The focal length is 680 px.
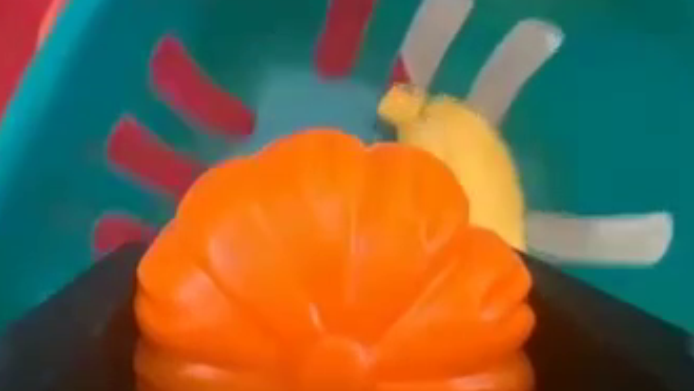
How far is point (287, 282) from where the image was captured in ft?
0.275

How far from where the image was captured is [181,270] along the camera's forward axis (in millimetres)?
86

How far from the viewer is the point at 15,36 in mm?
226

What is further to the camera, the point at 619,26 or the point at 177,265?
the point at 619,26

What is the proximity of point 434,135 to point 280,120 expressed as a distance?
0.053 metres

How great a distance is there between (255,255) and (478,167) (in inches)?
5.34

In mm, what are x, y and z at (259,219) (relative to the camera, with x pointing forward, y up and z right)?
(87, -3, -11)

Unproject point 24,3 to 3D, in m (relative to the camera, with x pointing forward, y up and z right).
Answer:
(0.228, 0.069, -0.115)

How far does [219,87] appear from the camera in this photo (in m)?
0.219

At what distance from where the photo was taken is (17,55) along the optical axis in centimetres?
22.6

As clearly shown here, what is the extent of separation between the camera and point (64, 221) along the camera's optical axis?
15.6 centimetres

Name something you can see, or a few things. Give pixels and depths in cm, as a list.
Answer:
- orange pumpkin [331, 333]: 8.4 cm

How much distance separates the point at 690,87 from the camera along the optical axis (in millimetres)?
185

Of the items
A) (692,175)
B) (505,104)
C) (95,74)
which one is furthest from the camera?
(505,104)

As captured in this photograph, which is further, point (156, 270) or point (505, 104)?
point (505, 104)

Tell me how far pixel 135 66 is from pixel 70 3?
31mm

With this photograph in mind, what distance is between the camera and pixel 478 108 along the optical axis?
0.750 feet

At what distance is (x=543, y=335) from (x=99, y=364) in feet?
0.182
